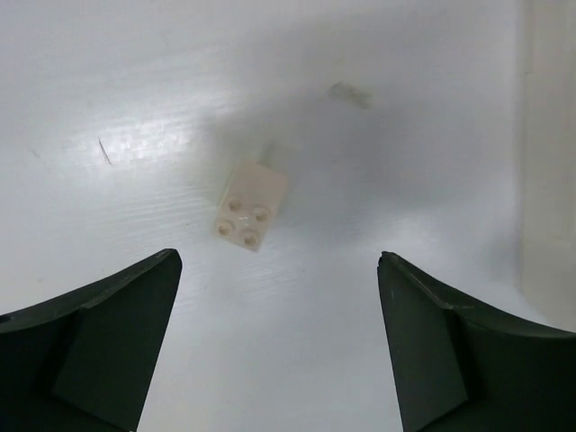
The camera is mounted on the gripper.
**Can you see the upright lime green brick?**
no

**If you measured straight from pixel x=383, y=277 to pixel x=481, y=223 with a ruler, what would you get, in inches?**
around 7.7 inches

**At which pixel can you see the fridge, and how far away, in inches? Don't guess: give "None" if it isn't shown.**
None

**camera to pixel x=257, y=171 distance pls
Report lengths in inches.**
around 8.3 inches

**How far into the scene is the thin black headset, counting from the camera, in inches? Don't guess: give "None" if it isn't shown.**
None

